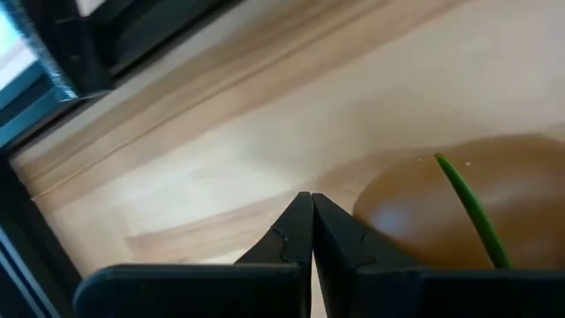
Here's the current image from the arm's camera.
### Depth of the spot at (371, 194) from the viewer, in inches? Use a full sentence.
Seen from the camera, the spot at (371, 194) lies at a depth of 4.3 inches.

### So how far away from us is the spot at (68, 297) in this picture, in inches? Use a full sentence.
Seen from the camera, the spot at (68, 297) lies at a depth of 6.6 inches.

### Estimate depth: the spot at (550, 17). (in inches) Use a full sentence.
The range from the camera to the spot at (550, 17) is 3.2 inches.

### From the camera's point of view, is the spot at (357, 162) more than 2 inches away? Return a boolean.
true

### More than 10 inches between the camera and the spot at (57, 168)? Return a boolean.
false

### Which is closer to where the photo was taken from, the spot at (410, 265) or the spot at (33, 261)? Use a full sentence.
Checking the spot at (410, 265) against the spot at (33, 261), the one with less depth is the spot at (410, 265).

